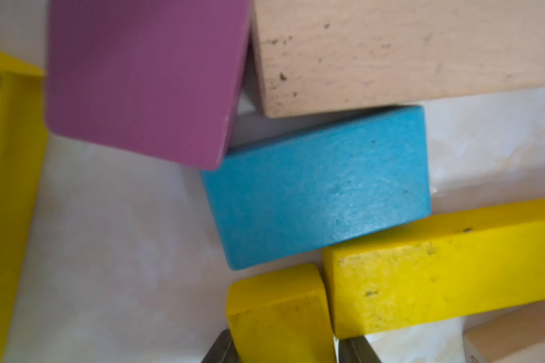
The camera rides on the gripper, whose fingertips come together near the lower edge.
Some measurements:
(1) Distance between end-effector fingertips and the longer yellow bar at 462,261 (mm)? Answer in JSON.
Solution: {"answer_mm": 63}
(2) Distance between end-effector fingertips and the short yellow block at 283,328 (mm)? Answer in JSON.
Solution: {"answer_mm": 20}
